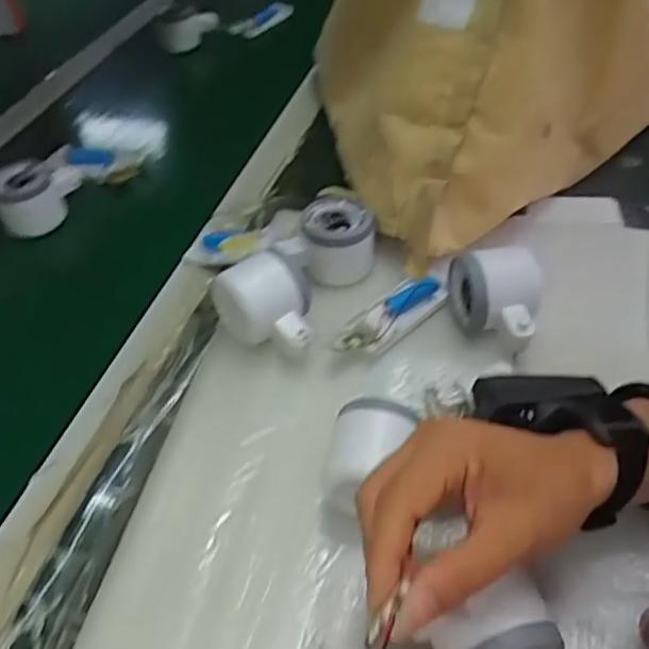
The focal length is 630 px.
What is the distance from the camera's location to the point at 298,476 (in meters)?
0.405

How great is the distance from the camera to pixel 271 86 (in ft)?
3.296

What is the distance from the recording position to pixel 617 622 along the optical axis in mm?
341

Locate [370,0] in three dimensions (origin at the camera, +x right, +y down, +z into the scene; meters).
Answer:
(0.040, -0.281, 0.551)

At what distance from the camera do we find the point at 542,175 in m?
0.549

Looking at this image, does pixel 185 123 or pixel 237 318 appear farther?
pixel 185 123

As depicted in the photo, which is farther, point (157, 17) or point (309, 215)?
point (157, 17)

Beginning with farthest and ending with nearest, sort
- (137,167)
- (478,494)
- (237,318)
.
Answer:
(137,167)
(237,318)
(478,494)

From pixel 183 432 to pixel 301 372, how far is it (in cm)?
9.1

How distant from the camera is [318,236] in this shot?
494 mm

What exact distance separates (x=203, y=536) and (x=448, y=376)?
197 millimetres

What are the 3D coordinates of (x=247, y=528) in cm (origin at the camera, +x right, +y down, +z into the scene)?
(-4.8, 12.7, 39.4)

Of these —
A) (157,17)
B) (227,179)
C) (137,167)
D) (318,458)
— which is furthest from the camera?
(227,179)

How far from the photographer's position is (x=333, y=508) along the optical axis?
15.11 inches

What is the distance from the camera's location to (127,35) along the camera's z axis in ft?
2.947

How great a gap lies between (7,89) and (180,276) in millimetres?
841

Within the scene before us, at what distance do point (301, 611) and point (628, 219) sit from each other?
435mm

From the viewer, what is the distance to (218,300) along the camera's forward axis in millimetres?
468

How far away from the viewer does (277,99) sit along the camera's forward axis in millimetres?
1047

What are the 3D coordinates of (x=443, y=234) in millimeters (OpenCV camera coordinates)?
(97, -74, 521)

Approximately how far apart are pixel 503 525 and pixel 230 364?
0.247m

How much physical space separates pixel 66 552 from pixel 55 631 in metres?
0.045
